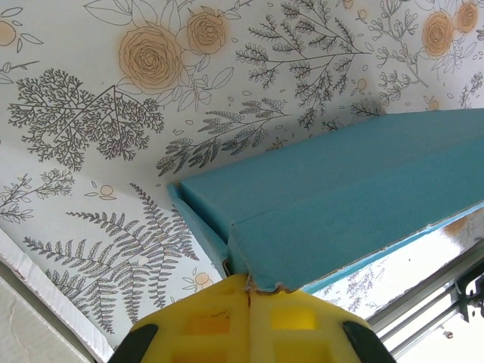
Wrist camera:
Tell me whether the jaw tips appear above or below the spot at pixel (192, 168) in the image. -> below
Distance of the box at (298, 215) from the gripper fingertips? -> 28 millimetres
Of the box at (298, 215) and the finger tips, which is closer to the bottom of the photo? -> the finger tips
